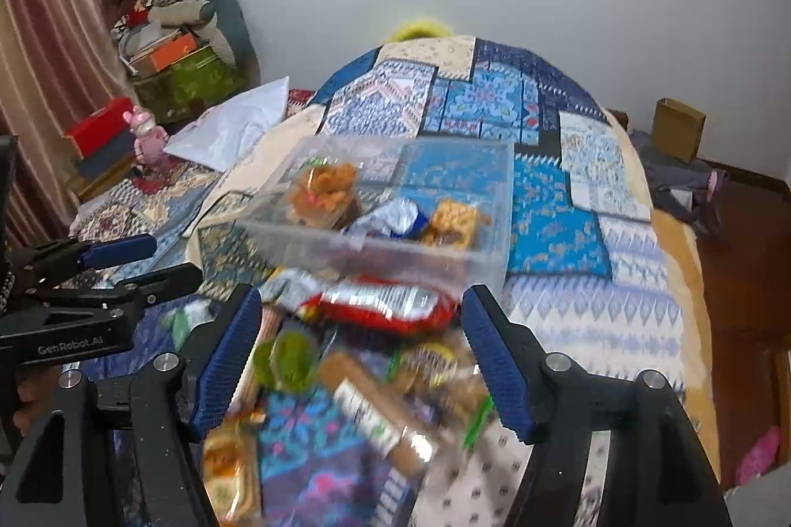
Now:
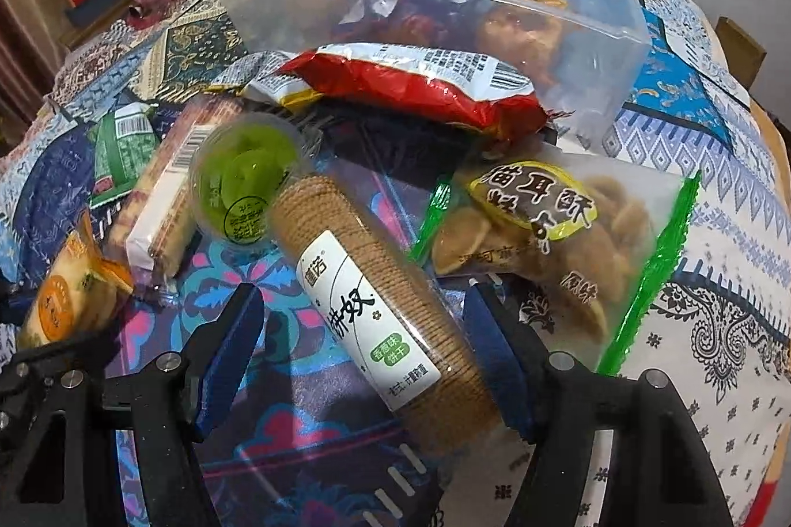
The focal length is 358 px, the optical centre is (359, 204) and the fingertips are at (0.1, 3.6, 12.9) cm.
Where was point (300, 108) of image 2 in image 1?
[314, 318]
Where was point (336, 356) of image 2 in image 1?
[351, 440]
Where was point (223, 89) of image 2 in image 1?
[261, 302]
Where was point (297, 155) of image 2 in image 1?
[317, 348]
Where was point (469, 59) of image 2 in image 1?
[400, 294]
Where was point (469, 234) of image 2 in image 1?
[406, 379]
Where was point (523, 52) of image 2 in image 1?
[441, 265]
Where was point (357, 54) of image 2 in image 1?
[343, 299]
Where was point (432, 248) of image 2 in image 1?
[392, 385]
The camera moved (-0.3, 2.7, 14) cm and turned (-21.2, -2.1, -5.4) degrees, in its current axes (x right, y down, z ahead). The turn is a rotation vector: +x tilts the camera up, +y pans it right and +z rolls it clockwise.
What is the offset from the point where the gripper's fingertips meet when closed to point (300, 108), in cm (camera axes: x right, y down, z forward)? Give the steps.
Same point in image 1: (314, 318)
Lens distortion: too large to triangulate
Estimated depth ≈ 16.4 cm
Right of the camera = (x - centre x) * depth / focal length = (300 - 359) * 16.4 / 358 = -2.7 cm
Down from the camera = (y - centre y) * depth / focal length = (108 - 204) * 16.4 / 358 = -4.4 cm
From the fingertips = (right, down, depth) - fingertips = (-2.7, -4.4, 16.4) - (0.1, 3.6, 12.9) = (-2.8, -8.0, 3.5) cm
Is that point where the fingertips would close? no
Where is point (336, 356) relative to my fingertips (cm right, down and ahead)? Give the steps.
Same point in image 1: (351, 440)
Lens distortion: too large to triangulate
Estimated depth ≈ 12.3 cm
Right of the camera ≈ -0.8 cm
Down from the camera ≈ 5.6 cm
From the fingertips = (right, down, depth) - fingertips = (-0.8, 5.6, 12.3) - (0.1, 3.6, 12.9) = (-0.9, 2.0, -0.6) cm
Is that point where the fingertips would close? maybe
